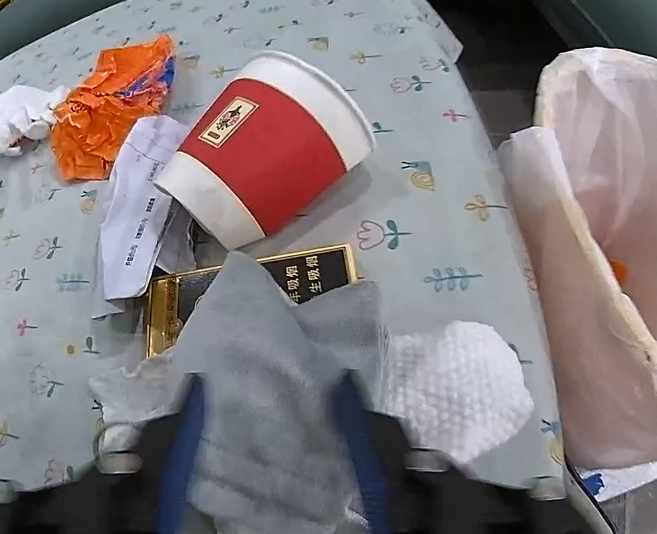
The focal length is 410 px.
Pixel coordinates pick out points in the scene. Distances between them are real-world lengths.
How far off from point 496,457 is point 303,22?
30.6 centimetres

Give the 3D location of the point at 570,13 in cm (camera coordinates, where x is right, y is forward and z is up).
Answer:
(45.8, 55.1, 45.8)

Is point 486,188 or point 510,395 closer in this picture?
point 510,395

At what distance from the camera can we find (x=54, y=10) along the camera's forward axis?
0.638 meters

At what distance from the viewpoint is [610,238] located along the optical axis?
1.071 feet

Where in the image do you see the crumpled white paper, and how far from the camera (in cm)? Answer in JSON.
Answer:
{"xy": [138, 209], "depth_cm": 17.9}

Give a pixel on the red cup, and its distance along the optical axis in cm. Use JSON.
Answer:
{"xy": [271, 149], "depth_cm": 16.9}

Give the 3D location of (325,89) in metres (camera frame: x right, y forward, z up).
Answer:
(0.001, 0.173, 0.079)

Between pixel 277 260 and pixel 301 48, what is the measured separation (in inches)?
6.82

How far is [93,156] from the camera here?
0.228 m

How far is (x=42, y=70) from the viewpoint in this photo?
332 millimetres

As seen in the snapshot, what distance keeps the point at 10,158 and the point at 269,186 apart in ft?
0.859

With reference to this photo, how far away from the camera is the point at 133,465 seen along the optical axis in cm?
6.9

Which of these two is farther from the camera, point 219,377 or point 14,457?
point 14,457

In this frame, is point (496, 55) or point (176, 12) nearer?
point (176, 12)

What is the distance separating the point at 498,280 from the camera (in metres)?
0.167

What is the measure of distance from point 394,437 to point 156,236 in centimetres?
13.7

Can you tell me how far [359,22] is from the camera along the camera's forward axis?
26.9 cm

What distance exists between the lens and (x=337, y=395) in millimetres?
113
